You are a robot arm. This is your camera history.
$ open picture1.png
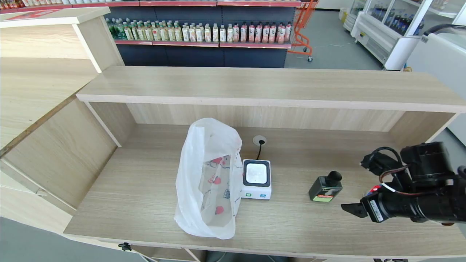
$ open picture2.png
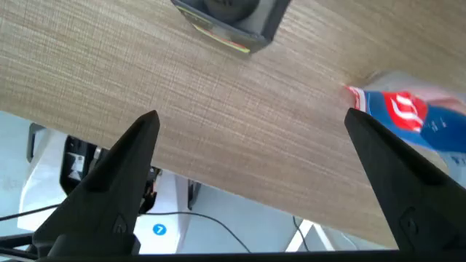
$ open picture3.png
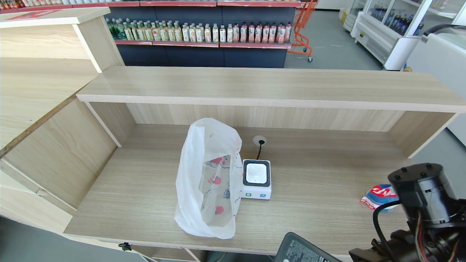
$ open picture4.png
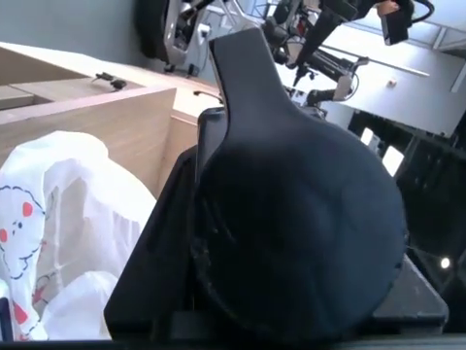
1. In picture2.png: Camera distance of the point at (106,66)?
0.233 metres.
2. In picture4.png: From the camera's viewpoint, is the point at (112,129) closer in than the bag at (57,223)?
No.
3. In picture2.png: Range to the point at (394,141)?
0.092 metres.
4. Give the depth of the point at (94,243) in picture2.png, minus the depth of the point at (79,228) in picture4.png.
-0.371 metres.
